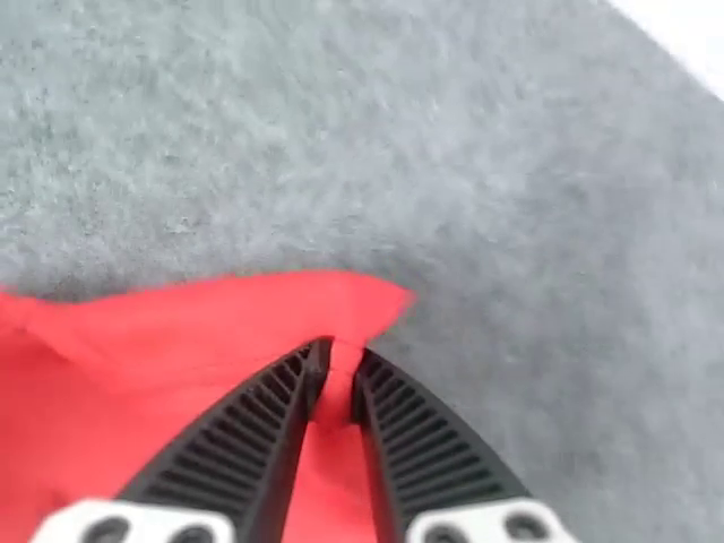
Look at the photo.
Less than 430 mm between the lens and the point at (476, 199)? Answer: Yep.
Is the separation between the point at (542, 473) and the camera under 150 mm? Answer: Nope.
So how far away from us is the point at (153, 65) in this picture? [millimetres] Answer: 212 mm, roughly.
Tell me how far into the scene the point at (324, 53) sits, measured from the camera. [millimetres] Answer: The camera is 224 mm from the point at (324, 53).
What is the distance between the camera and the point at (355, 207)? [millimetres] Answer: Maybe 222 mm.
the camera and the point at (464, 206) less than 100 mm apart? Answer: Nope.
